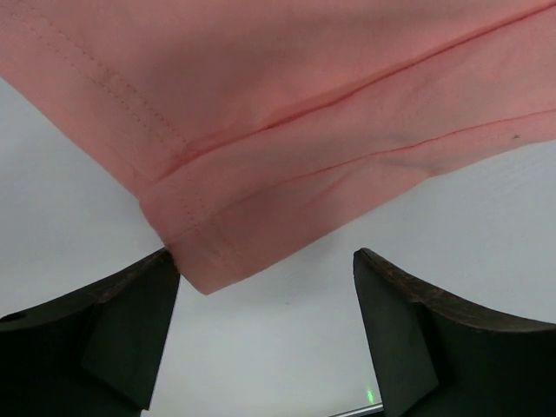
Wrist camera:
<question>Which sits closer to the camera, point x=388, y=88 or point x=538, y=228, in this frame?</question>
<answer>From the camera's viewpoint, the closer of point x=388, y=88 and point x=538, y=228 is point x=388, y=88.</answer>
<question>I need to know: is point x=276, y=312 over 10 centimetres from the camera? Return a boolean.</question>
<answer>True</answer>
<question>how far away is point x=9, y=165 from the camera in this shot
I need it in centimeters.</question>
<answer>From where the picture was taken, point x=9, y=165 is about 13.8 centimetres away.</answer>
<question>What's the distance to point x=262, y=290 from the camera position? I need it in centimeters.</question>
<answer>Point x=262, y=290 sits 19.2 centimetres from the camera.</answer>
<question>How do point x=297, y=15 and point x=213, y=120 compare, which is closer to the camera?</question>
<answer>Weighing point x=297, y=15 against point x=213, y=120 for camera distance, the nearer is point x=297, y=15.</answer>
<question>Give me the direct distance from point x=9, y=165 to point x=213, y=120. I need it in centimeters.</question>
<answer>A string stretched from point x=9, y=165 to point x=213, y=120 would measure 8.8 centimetres.</answer>
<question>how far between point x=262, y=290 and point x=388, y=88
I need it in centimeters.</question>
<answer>Point x=262, y=290 and point x=388, y=88 are 12.4 centimetres apart.</answer>
